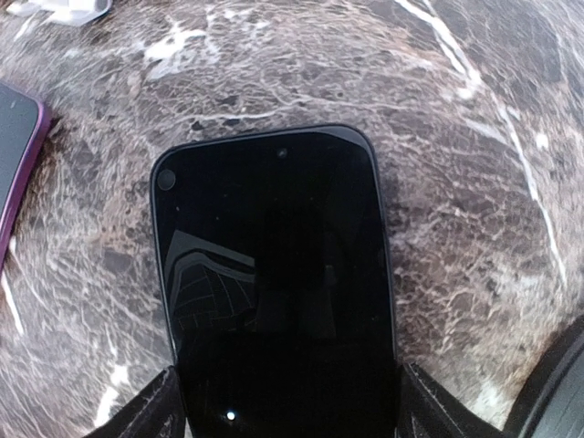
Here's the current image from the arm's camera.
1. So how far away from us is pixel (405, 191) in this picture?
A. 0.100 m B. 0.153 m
A
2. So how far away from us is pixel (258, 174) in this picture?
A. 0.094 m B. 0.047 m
A
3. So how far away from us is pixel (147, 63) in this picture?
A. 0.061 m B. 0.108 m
B
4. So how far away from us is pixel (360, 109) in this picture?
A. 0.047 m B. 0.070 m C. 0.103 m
C
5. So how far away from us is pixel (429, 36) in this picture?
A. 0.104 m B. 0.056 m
A
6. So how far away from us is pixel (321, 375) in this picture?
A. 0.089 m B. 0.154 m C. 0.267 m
A
